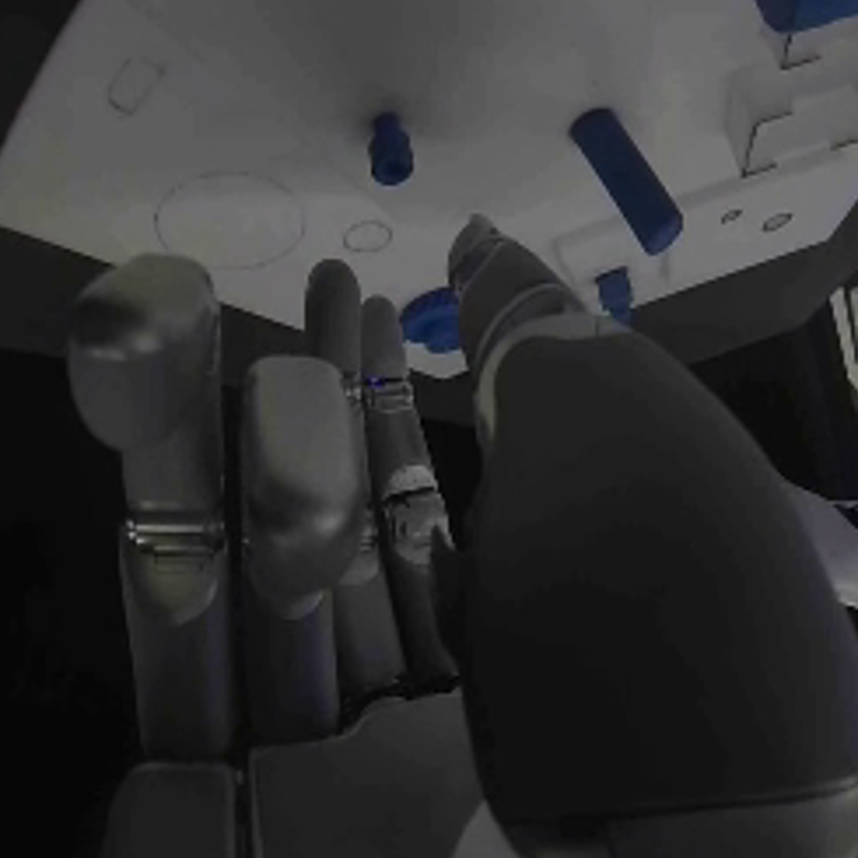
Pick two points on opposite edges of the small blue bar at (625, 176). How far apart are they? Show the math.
Physical size ≈ 4.8 cm
Edges: (586, 116), (669, 242)
Size in pixels = √((669 − 586)² + (242 − 116)²) = 151 px
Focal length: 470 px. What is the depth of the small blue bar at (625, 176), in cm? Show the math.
Depth = focal length × physical size ÷ size in pixels = 470 × 4.8 ÷ 151 = 14.9 cm
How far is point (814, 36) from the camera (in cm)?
12.9
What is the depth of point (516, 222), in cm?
24.0
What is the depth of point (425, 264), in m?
0.265
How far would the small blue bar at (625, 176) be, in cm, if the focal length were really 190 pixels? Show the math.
Depth = focal length × physical size ÷ size in pixels = 190 × 4.8 ÷ 151 = 6.0 cm
